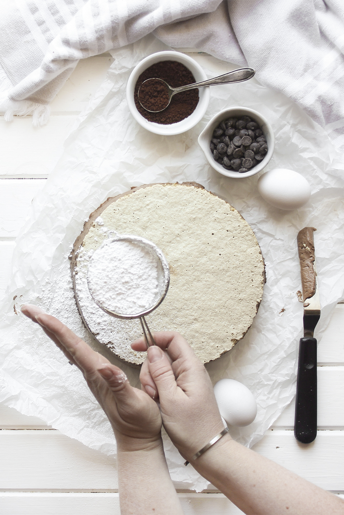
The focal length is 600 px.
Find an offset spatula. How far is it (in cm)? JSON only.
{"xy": [308, 343], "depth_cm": 64.5}
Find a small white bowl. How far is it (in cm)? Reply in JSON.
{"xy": [186, 120], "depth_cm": 65.4}
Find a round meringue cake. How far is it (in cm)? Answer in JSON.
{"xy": [192, 264], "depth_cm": 62.1}
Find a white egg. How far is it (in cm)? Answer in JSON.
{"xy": [284, 188], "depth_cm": 63.2}
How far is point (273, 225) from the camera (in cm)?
66.9
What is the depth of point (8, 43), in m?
0.649
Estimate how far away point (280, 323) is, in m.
0.660
